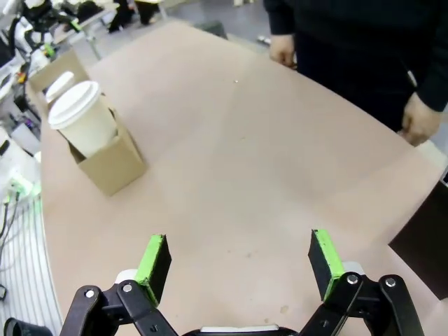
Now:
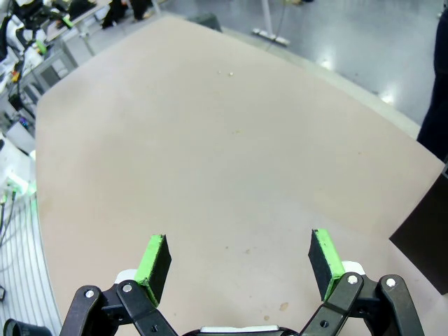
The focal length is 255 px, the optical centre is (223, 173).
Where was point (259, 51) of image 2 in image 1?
[263, 59]
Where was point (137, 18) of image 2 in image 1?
[144, 23]
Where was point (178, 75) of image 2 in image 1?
[184, 82]
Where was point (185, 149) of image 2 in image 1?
[190, 154]
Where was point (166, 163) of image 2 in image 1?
[171, 167]
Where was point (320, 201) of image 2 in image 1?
[321, 207]
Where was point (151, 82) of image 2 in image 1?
[157, 87]
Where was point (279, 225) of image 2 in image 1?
[280, 229]
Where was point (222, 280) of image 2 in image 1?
[223, 282]
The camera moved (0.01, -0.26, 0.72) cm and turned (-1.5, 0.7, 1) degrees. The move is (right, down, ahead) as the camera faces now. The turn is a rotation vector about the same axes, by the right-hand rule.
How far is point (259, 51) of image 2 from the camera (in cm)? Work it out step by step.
In image 1: (263, 59)
Lens distortion: too large to triangulate
Estimated depth: about 53.8 cm
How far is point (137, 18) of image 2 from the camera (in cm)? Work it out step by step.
In image 1: (144, 23)
Lens distortion: too large to triangulate
Estimated depth: about 359.3 cm
